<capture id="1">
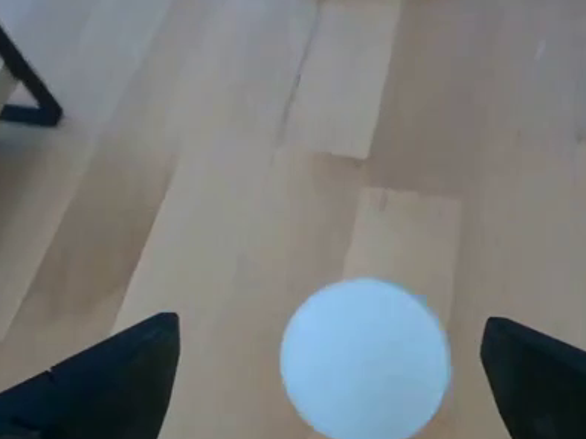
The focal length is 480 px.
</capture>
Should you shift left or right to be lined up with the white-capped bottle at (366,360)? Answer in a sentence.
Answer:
The side of the gripper that the white-capped bottle at (366,360) is on is the right.
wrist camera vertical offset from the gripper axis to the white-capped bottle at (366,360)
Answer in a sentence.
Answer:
Relative to where the jaws point in the wrist view, the white-capped bottle at (366,360) is 1.4 cm down.
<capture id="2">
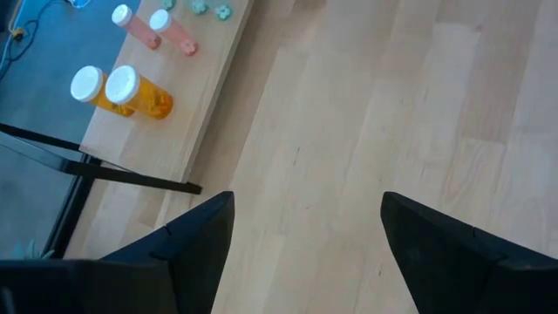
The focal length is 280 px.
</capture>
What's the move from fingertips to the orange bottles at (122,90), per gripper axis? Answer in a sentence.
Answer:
Getting the fingertips onto the orange bottles at (122,90) requires moving 18.8 cm to the left, 2.2 cm up and 22.3 cm forward.
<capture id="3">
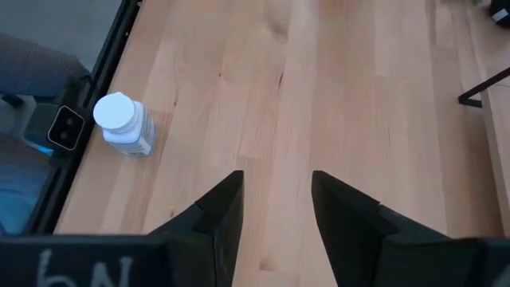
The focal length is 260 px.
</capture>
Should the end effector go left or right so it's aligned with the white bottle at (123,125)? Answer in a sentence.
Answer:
To grasp the white bottle at (123,125), the jaws have to slide left.
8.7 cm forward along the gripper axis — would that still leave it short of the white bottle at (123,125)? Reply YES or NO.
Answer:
YES
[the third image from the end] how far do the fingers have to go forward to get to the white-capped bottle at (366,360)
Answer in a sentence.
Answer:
Along the tool axis, the white-capped bottle at (366,360) sits beyond the tool tip by 1.4 cm.
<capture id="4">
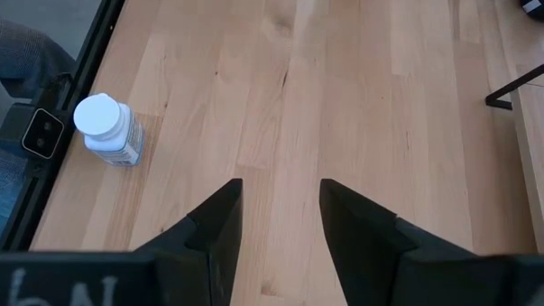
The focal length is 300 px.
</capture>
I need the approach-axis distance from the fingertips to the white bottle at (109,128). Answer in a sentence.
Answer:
The forward offset of the white bottle at (109,128) from the gripper's fingertips along the tool axis is 15.1 cm.
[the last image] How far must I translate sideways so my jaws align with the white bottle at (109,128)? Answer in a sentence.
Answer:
Seen from the wrist camera, the white bottle at (109,128) is offset from the fingertips by 13.7 cm to the left.
